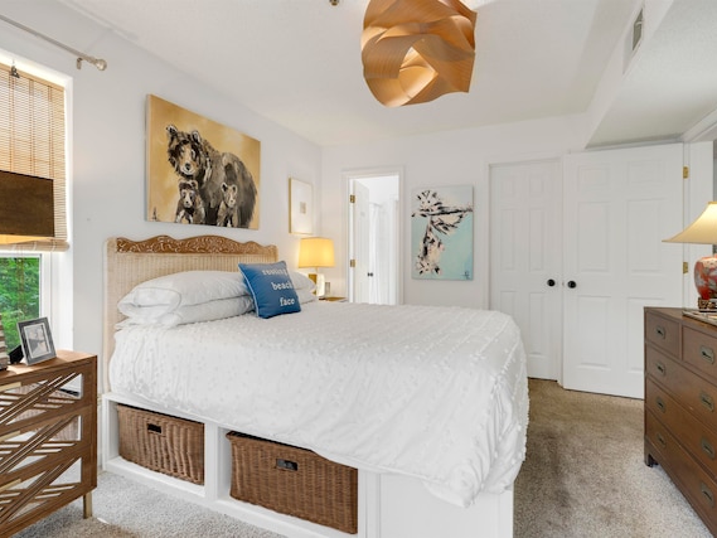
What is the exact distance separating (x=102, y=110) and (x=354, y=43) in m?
1.55

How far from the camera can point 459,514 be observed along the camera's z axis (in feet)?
4.47

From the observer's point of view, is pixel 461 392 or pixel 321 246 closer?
pixel 461 392

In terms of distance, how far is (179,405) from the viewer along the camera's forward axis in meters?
1.82

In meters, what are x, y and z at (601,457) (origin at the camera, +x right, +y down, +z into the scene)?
(1.42, 1.11, 2.27)

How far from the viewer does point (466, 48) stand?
170 centimetres

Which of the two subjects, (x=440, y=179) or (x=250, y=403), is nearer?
(x=250, y=403)

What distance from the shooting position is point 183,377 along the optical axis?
181cm

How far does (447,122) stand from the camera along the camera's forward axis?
12.5 feet

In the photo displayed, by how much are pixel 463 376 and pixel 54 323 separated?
7.19ft

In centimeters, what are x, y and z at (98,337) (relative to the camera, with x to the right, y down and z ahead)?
(-150, 39, 224)

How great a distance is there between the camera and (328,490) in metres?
1.58

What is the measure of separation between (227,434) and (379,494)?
0.78 metres

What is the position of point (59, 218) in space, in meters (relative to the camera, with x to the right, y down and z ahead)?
(-1.60, -0.27, 2.07)

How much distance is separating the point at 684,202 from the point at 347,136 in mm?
3154

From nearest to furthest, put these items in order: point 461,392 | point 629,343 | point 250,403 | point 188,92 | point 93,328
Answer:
point 461,392 → point 250,403 → point 93,328 → point 188,92 → point 629,343

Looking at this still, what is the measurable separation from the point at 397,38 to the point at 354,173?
2893mm

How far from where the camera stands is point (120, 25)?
2246 mm

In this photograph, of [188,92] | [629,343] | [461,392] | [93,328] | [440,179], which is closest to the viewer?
[461,392]

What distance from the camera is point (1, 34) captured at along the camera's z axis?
181cm

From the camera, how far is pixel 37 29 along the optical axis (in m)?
1.95

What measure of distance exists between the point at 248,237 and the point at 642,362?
357 cm
